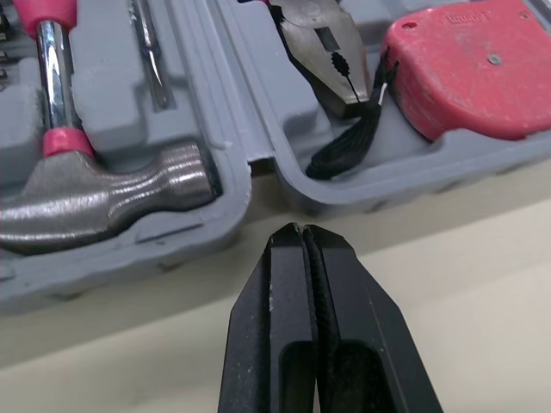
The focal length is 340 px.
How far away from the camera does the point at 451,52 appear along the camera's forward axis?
0.11 metres

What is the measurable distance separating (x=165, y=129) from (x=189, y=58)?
2.3 cm

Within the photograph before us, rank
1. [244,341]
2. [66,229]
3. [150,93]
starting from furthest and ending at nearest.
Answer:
[150,93] → [66,229] → [244,341]

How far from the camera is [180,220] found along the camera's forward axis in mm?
80

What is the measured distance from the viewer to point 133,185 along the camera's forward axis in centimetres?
8.7

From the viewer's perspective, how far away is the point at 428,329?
9.1 cm

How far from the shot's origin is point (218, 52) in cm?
10.6

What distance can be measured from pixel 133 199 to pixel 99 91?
0.04 metres

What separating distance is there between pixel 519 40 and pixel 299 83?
0.264 feet

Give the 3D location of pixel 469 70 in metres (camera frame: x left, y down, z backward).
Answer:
(-0.062, -0.044, -0.107)

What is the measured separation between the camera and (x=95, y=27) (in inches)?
4.31

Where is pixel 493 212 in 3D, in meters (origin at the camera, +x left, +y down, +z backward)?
(-0.070, 0.002, -0.106)

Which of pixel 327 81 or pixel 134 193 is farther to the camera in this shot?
pixel 327 81

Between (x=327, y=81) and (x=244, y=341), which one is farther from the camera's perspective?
(x=327, y=81)

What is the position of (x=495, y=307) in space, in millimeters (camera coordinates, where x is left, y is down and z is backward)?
(-62, 28, -95)

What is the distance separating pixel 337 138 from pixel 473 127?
0.04 m

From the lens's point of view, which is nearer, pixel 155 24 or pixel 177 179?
pixel 177 179

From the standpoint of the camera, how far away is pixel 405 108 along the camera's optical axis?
0.371 feet

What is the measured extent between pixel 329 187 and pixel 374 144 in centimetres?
3.1

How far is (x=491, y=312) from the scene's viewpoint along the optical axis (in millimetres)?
94

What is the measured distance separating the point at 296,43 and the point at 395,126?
4.4cm

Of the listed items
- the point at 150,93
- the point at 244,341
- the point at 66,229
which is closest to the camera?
the point at 244,341

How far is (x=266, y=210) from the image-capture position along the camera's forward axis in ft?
0.34
